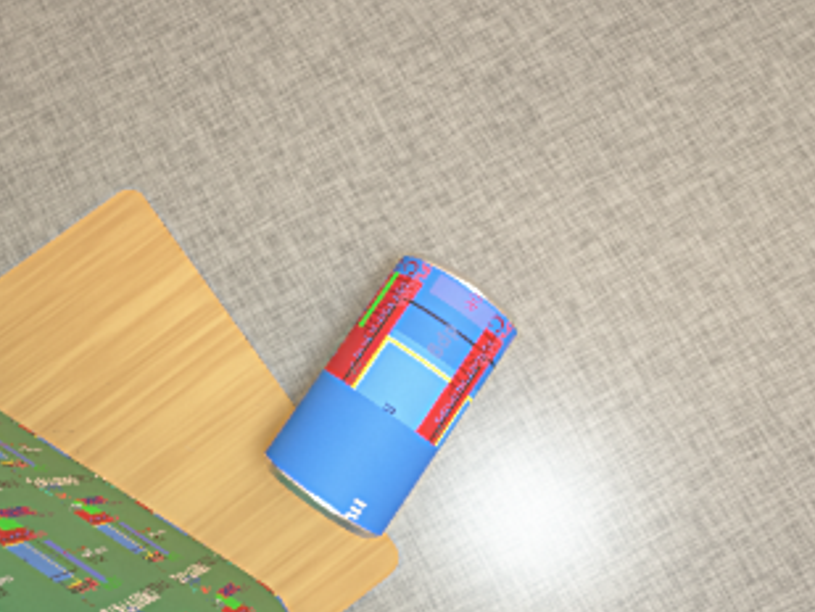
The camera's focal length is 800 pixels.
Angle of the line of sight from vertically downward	10°
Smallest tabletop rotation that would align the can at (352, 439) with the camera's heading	37°
